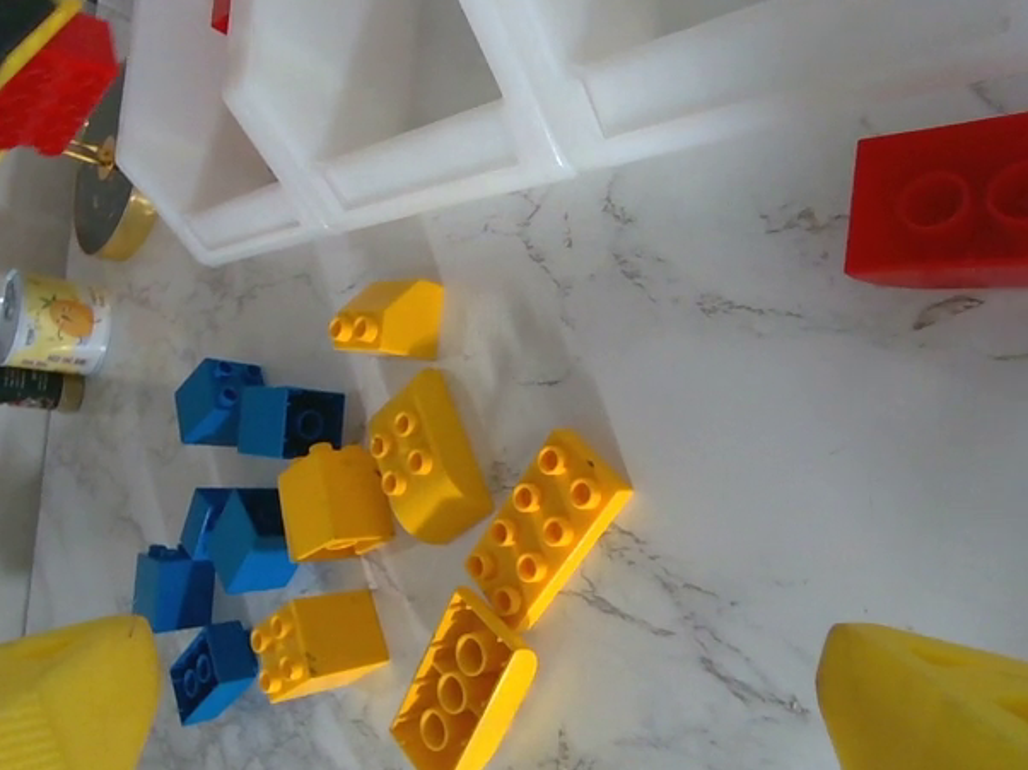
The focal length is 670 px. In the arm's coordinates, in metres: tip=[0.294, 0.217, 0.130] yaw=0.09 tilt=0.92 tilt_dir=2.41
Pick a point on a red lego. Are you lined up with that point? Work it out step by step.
Red lego: at (941, 195)
Where the gripper would land, going straight down: (784, 593)
Gap right in the picture ≈ 0.048 m
Gap up in the picture ≈ 0.088 m
Picture right, in the arm's axes = (cos(yaw), sin(yaw)) = (cos(0.09), sin(0.09)) = (0.996, 0.090)
Picture up, in the arm's axes = (-sin(yaw), cos(yaw)) = (-0.090, 0.996)
Move = gap right × picture right + gap up × picture up = 0.048 × (0.996, 0.090) + 0.088 × (-0.090, 0.996) = (0.040, 0.092) m
Target = tip + move = (0.294, 0.217) + (0.040, 0.092) = (0.334, 0.309) m
Length of the move = √(0.040² + 0.092²) = 0.100 m
Lined up (within 0.02 m)? 0.100 ≥ 0.02, so no
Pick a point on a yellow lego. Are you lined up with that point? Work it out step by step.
Yellow lego: at (475, 673)
Where the gripper would land, going straight down: (784, 593)
Gap right in the picture ≈ -0.092 m
Gap up in the picture ≈ -0.029 m
Picture right, in the arm's axes = (cos(yaw), sin(yaw)) = (cos(0.09), sin(0.09)) = (0.996, 0.090)
Picture up, in the arm's axes = (-sin(yaw), cos(yaw)) = (-0.090, 0.996)
Move = gap right × picture right + gap up × picture up = -0.092 × (0.996, 0.090) + (-0.029) × (-0.090, 0.996) = (-0.089, -0.037) m
Target = tip + move = (0.294, 0.217) + (-0.089, -0.037) = (0.205, 0.180) m
Length of the move = √((-0.089)² + (-0.037)²) = 0.096 m
Lined up (within 0.02 m)? 0.096 ≥ 0.02, so no
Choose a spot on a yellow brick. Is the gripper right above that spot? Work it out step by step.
Yellow brick: at (320, 642)
Where the gripper would land, going straight down: (784, 593)
Gap right in the picture ≈ -0.165 m
Gap up in the picture ≈ -0.026 m
Picture right, in the arm's axes = (cos(yaw), sin(yaw)) = (cos(0.09), sin(0.09)) = (0.996, 0.090)
Picture up, in the arm's axes = (-sin(yaw), cos(yaw)) = (-0.090, 0.996)
Move = gap right × picture right + gap up × picture up = -0.165 × (0.996, 0.090) + (-0.026) × (-0.090, 0.996) = (-0.162, -0.041) m
Target = tip + move = (0.294, 0.217) + (-0.162, -0.041) = (0.132, 0.176) m
Length of the move = √((-0.162)² + (-0.041)²) = 0.167 m
Lined up (within 0.02 m)? 0.167 ≥ 0.02, so no
